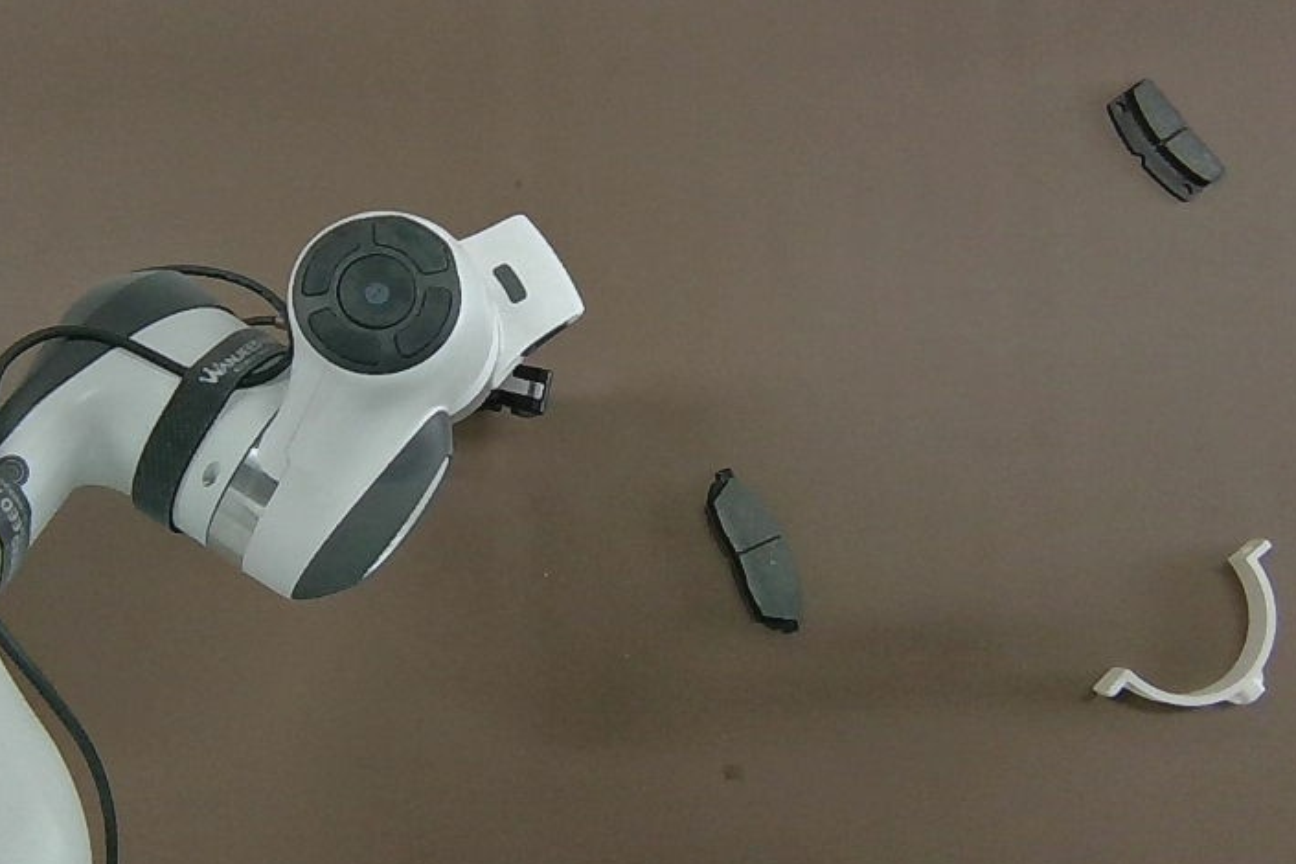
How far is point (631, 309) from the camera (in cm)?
89.1
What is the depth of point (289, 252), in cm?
89.6
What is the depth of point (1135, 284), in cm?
89.4
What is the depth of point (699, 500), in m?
0.872
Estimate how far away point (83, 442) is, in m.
0.546
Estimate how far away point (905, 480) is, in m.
0.879
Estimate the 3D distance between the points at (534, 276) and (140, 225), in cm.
36.2
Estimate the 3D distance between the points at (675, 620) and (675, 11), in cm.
44.2
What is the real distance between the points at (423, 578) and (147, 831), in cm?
24.9
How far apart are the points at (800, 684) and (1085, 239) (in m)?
0.377
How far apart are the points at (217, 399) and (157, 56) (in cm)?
46.7
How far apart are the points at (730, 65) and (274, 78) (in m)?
0.333
